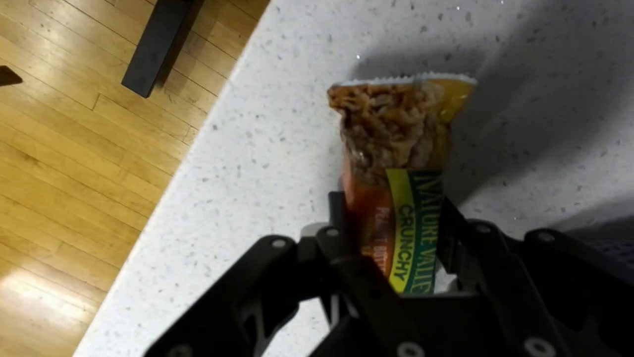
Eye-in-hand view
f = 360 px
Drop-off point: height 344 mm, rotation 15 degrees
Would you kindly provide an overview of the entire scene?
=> The view looks down on a speckled white surface, where a black gripper at the bottom of the image is positioned around a colourful snack bar wrapper. To the left, beyond the edge of the surface, there is a light wooden floor with a dark object at the top. Shadows fall across the right side of the surface.
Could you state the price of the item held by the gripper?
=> The price of the item cannot be determined from this photo.
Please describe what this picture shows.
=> A black gripper is at a packaged Nature Valley Crunchy bar over a speckled white surface, with a wooden floor visible to the left.
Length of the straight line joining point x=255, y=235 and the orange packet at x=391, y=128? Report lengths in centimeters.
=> 9.1
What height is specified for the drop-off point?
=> 344 mm
